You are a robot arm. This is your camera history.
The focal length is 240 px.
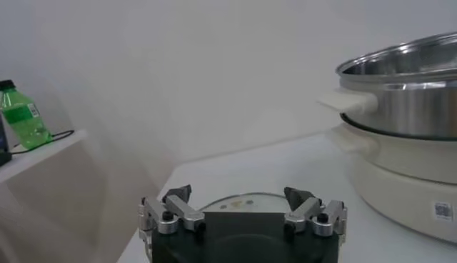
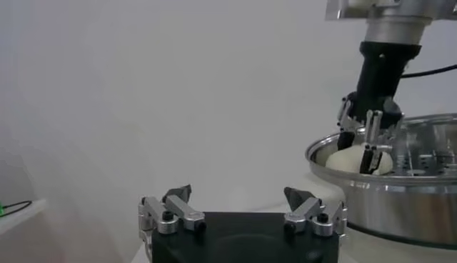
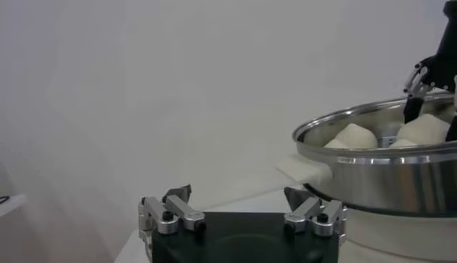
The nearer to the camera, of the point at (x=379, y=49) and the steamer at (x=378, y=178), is the steamer at (x=378, y=178).
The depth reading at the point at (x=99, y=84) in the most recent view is 0.619 m.
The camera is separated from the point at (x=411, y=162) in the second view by 0.431 m.
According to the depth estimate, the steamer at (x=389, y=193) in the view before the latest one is 0.247 m from the camera.
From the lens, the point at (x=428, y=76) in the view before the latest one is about 0.622 m away.
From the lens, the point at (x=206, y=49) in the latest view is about 0.610 m away.
